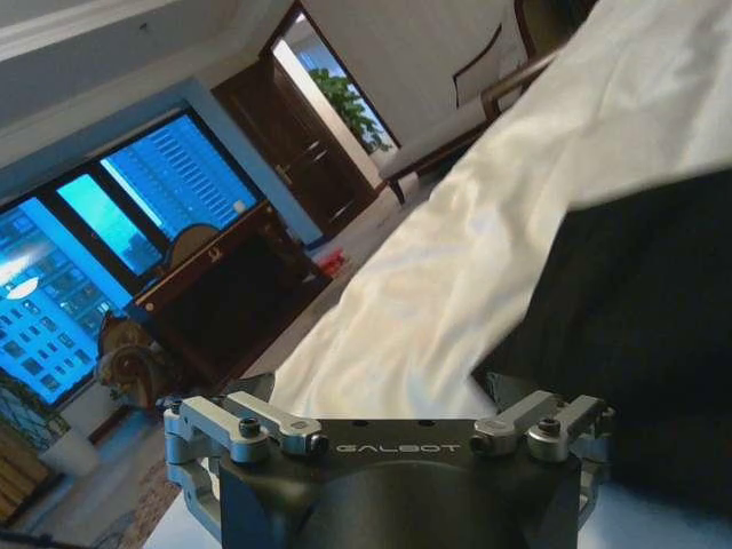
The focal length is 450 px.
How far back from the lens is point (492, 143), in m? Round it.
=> About 0.67 metres
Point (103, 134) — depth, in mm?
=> About 4244 millimetres
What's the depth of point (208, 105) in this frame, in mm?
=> About 4685 millimetres
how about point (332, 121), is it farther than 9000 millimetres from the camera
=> No
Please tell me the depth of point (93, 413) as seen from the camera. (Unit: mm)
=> About 3865 millimetres
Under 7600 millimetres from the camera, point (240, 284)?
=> Yes
